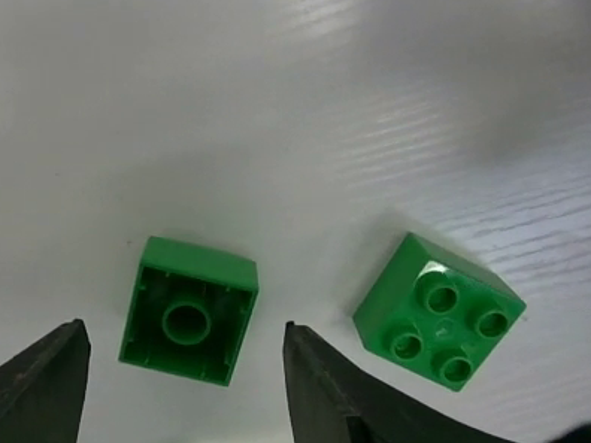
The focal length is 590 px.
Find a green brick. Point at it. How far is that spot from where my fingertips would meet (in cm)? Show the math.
Where the fingertips would meet: pixel (183, 334), depth ≈ 14.9 cm
Green brick: pixel (438, 312), depth ≈ 15.2 cm
Ahead = object depth - fingertip depth = 15.2 - 14.9 = 0.3 cm
Right of the fingertips ≈ 6.6 cm
Down from the fingertips ≈ -0.5 cm
Straight-line distance = sqrt(ahead^2 + right^2 + down^2) = sqrt(0.3^2 + 6.6^2 + (-0.5)^2) = 6.6 cm
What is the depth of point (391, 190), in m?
0.161
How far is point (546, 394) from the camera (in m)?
0.184
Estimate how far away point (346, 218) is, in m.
0.165
